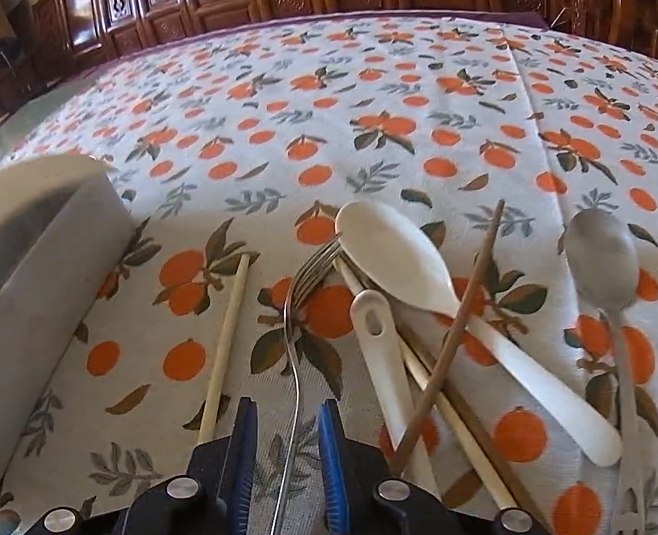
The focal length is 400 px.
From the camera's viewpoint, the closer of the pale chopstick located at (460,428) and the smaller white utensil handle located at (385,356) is the pale chopstick.
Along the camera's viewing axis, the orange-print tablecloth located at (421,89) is 31.5 centimetres out.
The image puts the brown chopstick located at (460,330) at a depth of 15.2 centimetres.
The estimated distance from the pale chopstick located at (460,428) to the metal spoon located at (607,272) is 10.6 centimetres.
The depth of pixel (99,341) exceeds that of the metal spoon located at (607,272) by 2.6 centimetres.
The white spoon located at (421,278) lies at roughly 17.0 centimetres from the camera.
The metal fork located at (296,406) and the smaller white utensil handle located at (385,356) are 3.9 centimetres apart.
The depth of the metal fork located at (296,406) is 14.5 centimetres.
